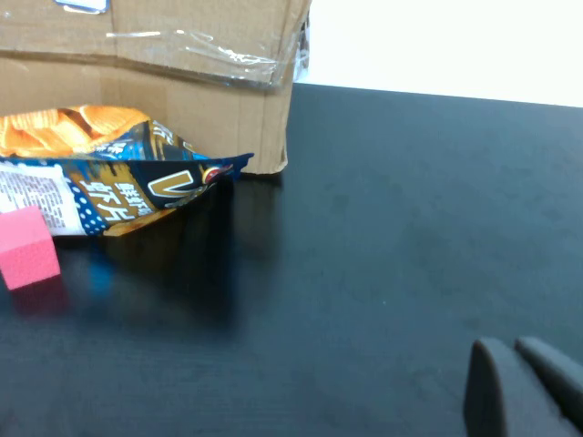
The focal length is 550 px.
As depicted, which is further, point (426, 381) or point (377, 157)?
point (377, 157)

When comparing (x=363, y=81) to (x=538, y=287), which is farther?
(x=363, y=81)

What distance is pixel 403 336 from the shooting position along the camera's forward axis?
39.0cm

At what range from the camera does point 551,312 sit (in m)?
0.424

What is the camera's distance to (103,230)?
41.5cm

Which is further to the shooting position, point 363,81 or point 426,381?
point 363,81

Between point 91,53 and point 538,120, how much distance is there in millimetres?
488

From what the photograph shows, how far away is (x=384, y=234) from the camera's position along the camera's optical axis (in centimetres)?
46.4

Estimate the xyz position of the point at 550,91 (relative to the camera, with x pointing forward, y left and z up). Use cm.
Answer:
(66.2, -31.0, 16.5)

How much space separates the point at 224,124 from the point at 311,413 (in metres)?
0.239

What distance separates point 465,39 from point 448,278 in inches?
12.49

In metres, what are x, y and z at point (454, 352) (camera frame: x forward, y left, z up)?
(0.386, -0.114, -0.085)

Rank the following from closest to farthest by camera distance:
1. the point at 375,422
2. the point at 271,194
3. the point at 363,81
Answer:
the point at 375,422 → the point at 271,194 → the point at 363,81

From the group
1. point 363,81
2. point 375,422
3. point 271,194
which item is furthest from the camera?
point 363,81

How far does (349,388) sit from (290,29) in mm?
249

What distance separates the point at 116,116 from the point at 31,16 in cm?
8.6

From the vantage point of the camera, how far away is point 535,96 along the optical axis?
667mm

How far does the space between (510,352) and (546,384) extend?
0.042 ft

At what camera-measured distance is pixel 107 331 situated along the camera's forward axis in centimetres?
36.3

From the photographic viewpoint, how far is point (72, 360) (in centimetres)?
34.5

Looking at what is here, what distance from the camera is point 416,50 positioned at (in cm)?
62.9

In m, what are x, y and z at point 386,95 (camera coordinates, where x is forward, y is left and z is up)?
(0.632, -0.111, 0.154)

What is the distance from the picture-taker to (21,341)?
350 mm
